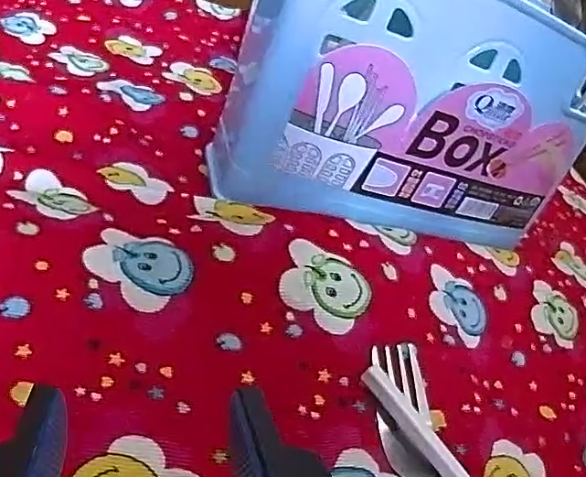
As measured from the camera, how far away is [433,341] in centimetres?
23.3

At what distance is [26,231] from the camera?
0.615 ft

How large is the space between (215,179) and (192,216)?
42 mm

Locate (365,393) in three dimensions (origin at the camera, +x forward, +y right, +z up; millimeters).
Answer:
(202, 28, -56)

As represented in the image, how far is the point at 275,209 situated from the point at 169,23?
21.9 cm

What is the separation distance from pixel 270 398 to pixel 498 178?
0.168 metres

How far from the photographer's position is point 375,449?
7.35 inches

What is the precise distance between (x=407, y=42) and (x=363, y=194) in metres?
0.077

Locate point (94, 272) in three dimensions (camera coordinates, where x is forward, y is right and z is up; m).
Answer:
(0.184, -0.067, -0.012)

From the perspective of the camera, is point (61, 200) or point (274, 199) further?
point (274, 199)

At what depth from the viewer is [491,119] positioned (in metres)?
0.243

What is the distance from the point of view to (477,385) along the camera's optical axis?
228 mm

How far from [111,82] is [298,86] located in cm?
14.1

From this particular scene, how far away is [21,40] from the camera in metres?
0.317

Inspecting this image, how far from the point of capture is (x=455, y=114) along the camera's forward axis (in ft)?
0.784

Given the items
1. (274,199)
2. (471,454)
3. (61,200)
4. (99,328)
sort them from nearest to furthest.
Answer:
(99,328)
(471,454)
(61,200)
(274,199)

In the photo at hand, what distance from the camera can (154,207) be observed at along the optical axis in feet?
0.776

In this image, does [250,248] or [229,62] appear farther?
[229,62]

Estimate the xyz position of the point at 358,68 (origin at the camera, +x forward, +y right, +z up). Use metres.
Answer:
(0.221, 0.029, 0.068)

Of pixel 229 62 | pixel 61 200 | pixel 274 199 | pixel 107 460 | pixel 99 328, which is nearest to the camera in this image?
pixel 107 460

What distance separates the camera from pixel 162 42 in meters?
0.377

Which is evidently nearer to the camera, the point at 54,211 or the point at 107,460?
the point at 107,460

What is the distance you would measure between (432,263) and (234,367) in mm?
120
